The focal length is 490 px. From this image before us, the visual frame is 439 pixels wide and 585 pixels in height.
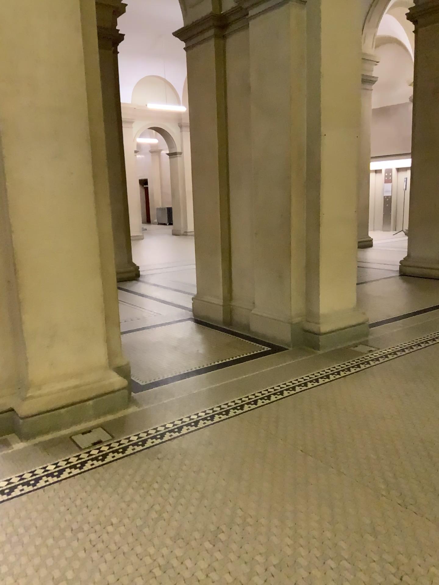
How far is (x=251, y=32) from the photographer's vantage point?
442 centimetres

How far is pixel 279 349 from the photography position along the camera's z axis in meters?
4.51

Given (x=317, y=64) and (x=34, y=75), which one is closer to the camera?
(x=34, y=75)

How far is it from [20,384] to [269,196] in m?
2.76

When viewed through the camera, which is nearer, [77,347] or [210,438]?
[210,438]

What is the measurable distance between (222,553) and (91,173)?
2275 mm

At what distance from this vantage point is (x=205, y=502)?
7.46 feet

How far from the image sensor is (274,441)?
9.27 feet

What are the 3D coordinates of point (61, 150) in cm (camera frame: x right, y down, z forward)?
(-96, -83, 298)

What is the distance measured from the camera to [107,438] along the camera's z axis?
2914 millimetres

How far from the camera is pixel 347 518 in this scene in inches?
83.7

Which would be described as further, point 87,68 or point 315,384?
point 315,384

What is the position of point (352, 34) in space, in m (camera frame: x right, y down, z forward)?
(1.21, -2.28, 4.39)

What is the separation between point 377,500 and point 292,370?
68.4 inches

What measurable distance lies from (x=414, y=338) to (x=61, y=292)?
3.25 m

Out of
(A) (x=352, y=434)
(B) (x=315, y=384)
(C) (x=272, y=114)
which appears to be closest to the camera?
(A) (x=352, y=434)

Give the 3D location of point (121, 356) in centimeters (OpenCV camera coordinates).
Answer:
(-73, 53, 362)

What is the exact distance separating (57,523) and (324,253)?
10.5 feet

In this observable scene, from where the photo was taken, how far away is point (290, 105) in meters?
4.36

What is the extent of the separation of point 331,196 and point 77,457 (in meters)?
3.08

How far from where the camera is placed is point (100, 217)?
3201 mm

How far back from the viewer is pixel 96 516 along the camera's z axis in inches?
86.8

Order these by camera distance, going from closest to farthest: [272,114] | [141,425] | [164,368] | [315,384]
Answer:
[141,425], [315,384], [164,368], [272,114]
